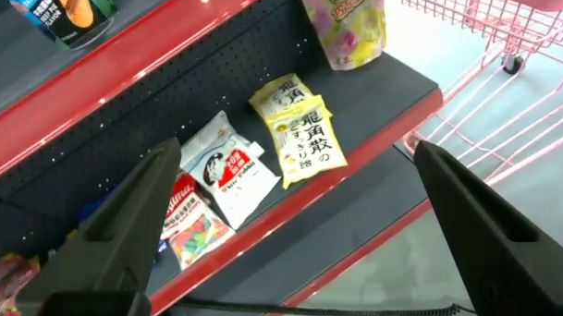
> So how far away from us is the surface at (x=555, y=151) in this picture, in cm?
94.3
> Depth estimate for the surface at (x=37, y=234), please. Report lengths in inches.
28.4
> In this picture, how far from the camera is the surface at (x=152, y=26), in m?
0.272
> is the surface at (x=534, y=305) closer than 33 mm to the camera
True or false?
False
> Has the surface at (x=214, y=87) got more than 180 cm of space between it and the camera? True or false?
False
